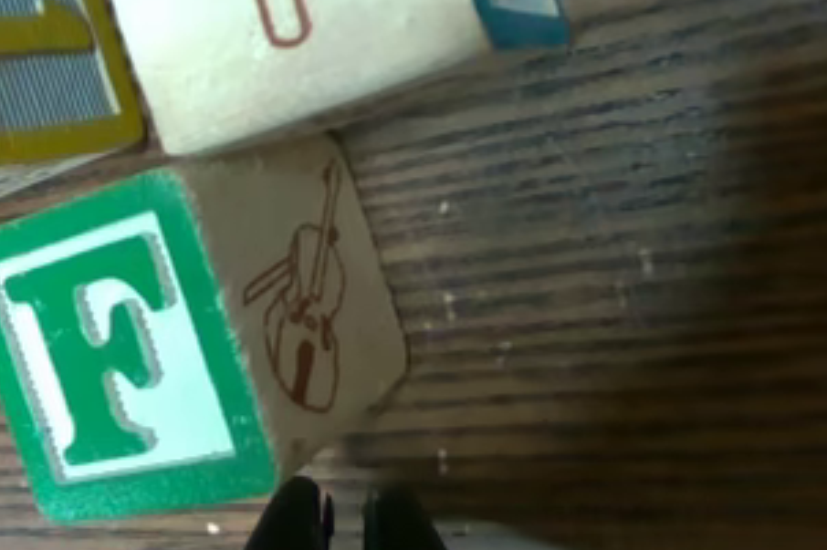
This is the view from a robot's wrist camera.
<question>Is the letter block at [179, 305] wider than what fits between fingers that open to 100 mm? True or false?</question>
<answer>False.</answer>
<question>Camera stays still; the letter block at [179, 305] moves. Right or left to be horizontally centred?</question>
<answer>right</answer>
